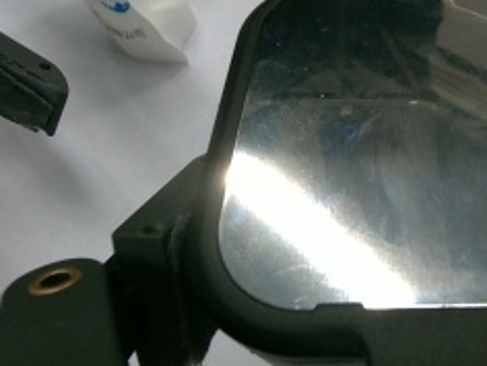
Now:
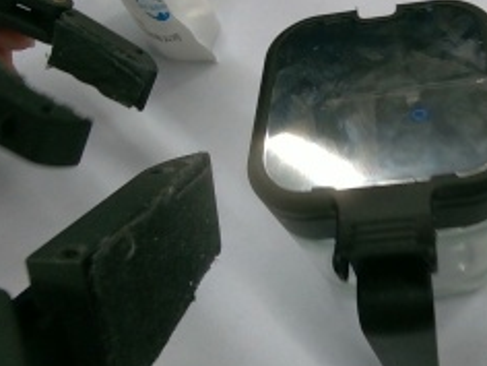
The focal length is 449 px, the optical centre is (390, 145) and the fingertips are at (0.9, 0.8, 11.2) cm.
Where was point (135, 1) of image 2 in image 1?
out of view
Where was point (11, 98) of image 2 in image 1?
out of view
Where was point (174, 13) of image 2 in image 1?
[134, 4]
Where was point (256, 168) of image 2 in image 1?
[203, 251]
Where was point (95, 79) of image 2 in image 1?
out of view
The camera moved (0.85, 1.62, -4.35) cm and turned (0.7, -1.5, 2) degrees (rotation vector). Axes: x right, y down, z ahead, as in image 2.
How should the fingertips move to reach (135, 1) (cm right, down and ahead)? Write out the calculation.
Match in image 1: out of view, so can't triangulate
Estimated depth ≈ 24.3 cm
Right of the camera = (x − centre x) × depth / focal length = (135 − 390) × 24.3 / 449 = -13.8 cm
Down from the camera = (y − centre y) × depth / focal length = (1 − 145) × 24.3 / 449 = -7.8 cm
Offset = (right, down, depth) − fingertips = (-13.8, -7.8, 24.3) − (0.9, 0.8, 11.2) = (-14.7, -8.6, 13.1) cm
Between the fingers? no
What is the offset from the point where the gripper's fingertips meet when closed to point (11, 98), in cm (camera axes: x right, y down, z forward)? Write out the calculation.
Match in image 1: out of view, so can't triangulate
Estimated depth ≈ 13.2 cm
Right of the camera ≈ -11.3 cm
Down from the camera ≈ -1.4 cm
Offset = (right, down, depth) − fingertips = (-11.3, -1.4, 13.2) − (0.9, 0.8, 11.2) = (-12.2, -2.2, 2.0) cm
Between the fingers? no
